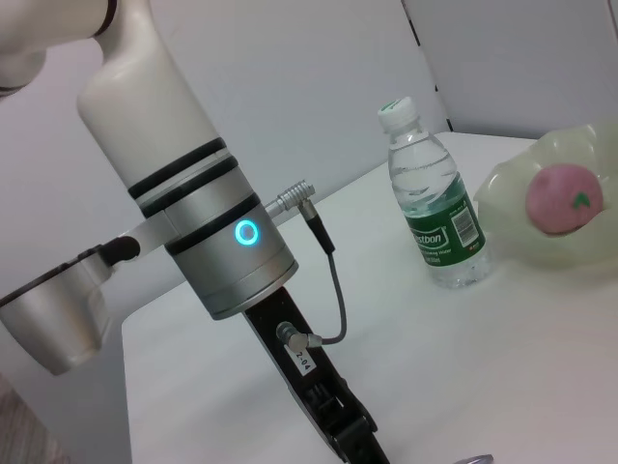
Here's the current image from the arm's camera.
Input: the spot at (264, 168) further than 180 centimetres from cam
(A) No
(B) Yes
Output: (A) No
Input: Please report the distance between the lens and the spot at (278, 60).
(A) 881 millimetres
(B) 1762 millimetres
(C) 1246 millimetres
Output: (A) 881 millimetres
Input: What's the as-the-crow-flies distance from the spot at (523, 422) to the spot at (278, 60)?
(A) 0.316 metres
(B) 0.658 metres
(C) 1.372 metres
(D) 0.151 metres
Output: (B) 0.658 metres
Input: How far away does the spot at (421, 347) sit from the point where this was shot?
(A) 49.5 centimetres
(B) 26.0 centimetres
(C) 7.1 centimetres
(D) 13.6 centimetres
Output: (A) 49.5 centimetres
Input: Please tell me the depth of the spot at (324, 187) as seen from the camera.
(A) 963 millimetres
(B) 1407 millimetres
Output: (A) 963 millimetres
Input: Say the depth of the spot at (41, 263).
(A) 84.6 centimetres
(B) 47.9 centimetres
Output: (A) 84.6 centimetres
